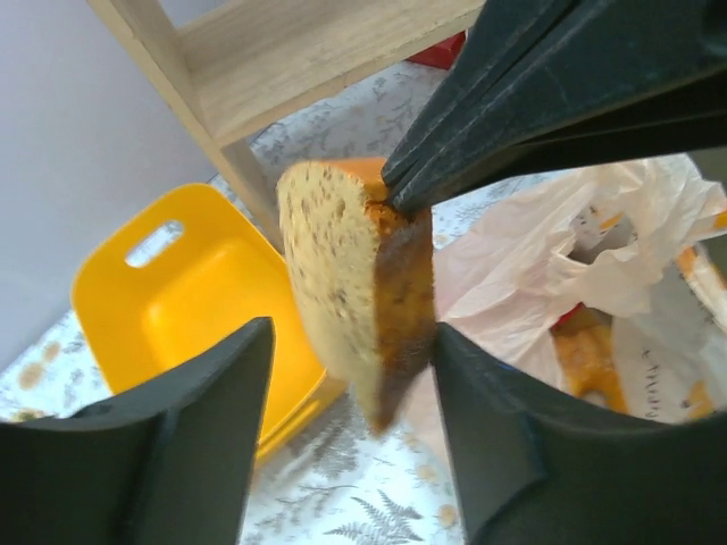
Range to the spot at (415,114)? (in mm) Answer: 651 mm
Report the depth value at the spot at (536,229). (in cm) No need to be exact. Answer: 30 cm
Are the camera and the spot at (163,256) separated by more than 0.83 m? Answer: no
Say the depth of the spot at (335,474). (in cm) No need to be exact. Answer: 46 cm
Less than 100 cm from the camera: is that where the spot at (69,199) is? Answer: yes
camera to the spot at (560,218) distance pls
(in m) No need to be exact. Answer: 0.29 m
